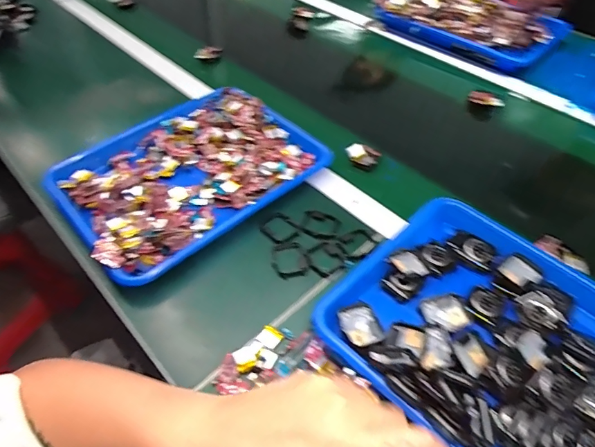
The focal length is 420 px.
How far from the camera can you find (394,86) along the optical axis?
1.644 m

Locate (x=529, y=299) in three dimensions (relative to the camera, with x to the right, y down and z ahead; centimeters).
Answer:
(23.0, 7.5, 44.0)

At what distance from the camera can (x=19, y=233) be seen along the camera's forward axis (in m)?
1.029

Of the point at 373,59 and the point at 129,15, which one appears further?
the point at 373,59

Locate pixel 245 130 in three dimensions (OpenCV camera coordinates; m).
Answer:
(-0.078, -0.139, 0.627)

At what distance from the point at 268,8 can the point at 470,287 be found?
135.2 cm

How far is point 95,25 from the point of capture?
1.016 m

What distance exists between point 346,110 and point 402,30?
93.0 cm

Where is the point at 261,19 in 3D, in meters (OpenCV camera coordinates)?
(-0.131, -0.744, 1.529)

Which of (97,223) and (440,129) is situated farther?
(440,129)

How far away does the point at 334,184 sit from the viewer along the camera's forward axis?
582mm

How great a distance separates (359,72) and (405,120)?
10.80 inches

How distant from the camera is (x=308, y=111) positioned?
73.07 inches

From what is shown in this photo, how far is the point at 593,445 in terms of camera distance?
36.1 cm

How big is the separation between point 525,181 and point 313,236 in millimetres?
945

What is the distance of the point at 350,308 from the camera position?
42.7 cm

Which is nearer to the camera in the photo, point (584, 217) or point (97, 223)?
point (97, 223)

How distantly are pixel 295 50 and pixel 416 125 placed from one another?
562 mm

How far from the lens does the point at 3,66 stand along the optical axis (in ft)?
2.944

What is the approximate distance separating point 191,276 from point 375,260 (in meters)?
0.212

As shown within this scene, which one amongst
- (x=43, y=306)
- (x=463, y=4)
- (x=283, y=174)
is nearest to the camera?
(x=283, y=174)

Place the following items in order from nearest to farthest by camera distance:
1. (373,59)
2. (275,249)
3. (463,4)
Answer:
(275,249), (463,4), (373,59)

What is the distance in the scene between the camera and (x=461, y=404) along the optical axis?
0.350 meters
